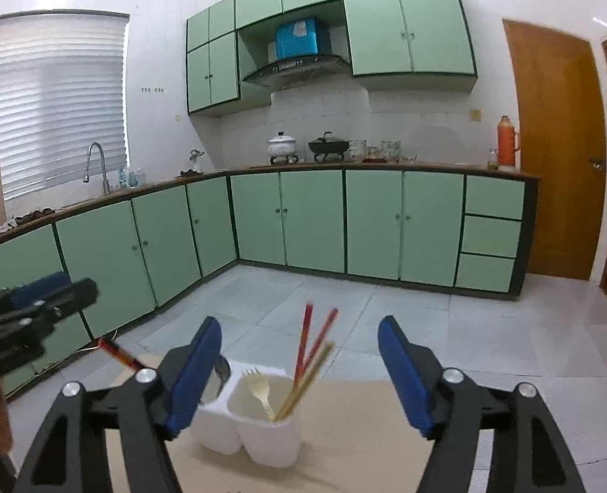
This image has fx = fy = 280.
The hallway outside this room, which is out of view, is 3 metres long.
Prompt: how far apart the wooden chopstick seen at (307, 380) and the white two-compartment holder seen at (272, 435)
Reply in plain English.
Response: The estimated distance from the white two-compartment holder seen at (272, 435) to the wooden chopstick seen at (307, 380) is 90 mm.

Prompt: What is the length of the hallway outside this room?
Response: 3 metres.

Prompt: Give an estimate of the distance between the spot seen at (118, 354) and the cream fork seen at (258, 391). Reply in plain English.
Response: Straight-line distance, the spot seen at (118, 354) to the cream fork seen at (258, 391): 163 mm.

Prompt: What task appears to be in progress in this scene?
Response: Sorting utensils into a holder.

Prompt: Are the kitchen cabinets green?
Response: Yes, the kitchen cabinets are green.

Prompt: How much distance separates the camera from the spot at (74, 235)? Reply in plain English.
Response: The spot at (74, 235) is at a depth of 1053 mm.

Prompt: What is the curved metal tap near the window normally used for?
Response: It is normally used for supplying water to a sink.

